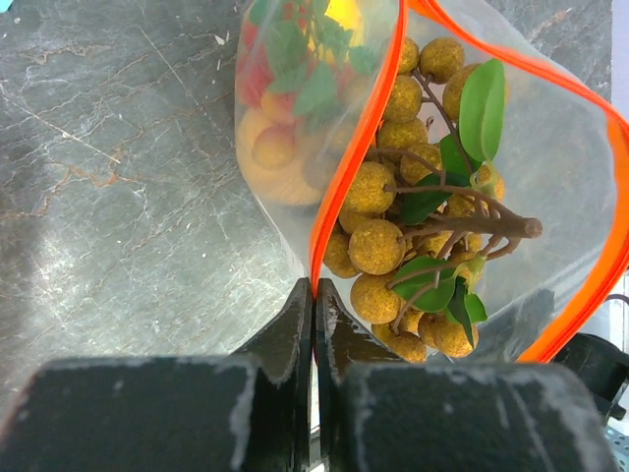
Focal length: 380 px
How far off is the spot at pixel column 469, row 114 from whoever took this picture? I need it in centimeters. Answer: 15.4 centimeters.
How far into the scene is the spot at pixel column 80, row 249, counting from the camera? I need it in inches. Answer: 10.6 inches.
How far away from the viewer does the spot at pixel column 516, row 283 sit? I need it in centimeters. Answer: 50.7 centimeters.
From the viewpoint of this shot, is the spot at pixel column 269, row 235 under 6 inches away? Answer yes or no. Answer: No.
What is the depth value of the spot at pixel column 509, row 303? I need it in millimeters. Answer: 502 millimeters.
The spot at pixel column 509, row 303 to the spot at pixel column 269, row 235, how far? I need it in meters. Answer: 0.350 meters.
